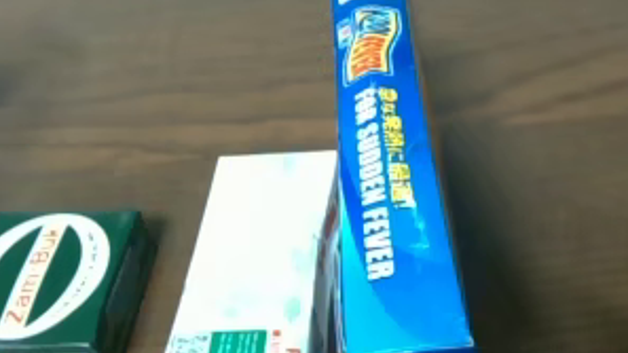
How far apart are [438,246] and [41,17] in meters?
0.379

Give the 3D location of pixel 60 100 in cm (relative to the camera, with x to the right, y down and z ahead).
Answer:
(-13.4, -4.1, 38.1)

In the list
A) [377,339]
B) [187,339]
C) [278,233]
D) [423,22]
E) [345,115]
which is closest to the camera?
[377,339]

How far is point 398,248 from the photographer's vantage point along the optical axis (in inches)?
5.57

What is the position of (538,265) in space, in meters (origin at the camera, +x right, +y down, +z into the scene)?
(0.086, 0.034, 0.256)

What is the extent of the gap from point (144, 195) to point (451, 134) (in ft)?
0.467

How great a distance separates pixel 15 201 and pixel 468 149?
0.211m

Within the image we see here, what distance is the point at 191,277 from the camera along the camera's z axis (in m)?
0.247

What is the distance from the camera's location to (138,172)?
1.088ft

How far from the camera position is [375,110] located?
0.561ft

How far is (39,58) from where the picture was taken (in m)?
0.414

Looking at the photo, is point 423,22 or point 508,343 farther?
point 423,22

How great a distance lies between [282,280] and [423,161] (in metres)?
0.097

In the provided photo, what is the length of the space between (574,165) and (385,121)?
0.151 m

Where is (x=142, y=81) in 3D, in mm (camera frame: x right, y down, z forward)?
(-91, -51, 381)

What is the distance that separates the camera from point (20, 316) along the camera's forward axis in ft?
0.824

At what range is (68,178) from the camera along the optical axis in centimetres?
33.7

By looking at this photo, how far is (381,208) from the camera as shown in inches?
5.86

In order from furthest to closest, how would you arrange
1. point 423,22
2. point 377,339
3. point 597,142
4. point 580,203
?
point 423,22
point 597,142
point 580,203
point 377,339

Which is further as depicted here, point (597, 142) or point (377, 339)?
point (597, 142)

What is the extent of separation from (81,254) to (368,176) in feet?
0.492

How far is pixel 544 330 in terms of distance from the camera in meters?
0.237

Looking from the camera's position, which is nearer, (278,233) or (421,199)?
(421,199)
